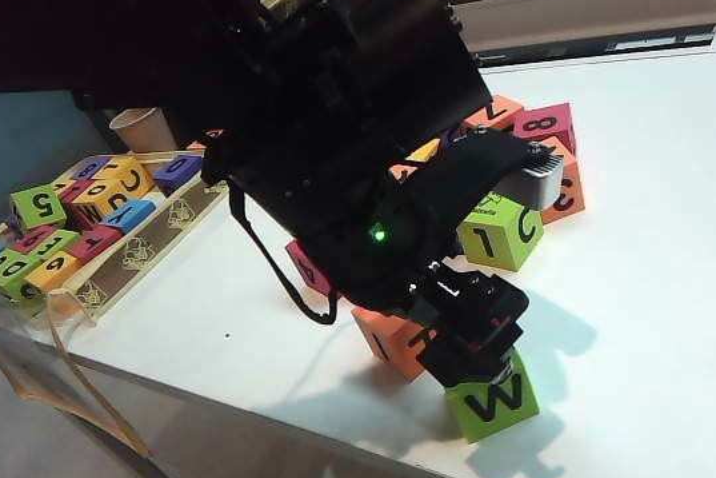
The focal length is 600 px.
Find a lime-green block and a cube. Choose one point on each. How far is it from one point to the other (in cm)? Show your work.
Lime-green block: pixel (483, 407), depth ≈ 38.1 cm
Cube: pixel (36, 204), depth ≈ 80.2 cm
Offset in the image plane ≈ 56.0 cm
Depth offset = 80.2 − 38.1 = 42.1 cm
Straight-line distance = √(offset in the image plane² + depth offset²) = √(56.0² + 42.1²) = 70.1 cm
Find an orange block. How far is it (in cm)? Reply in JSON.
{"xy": [395, 338], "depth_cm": 42.9}
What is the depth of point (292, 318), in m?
0.558
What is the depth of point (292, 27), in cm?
22.2
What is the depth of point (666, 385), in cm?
38.0
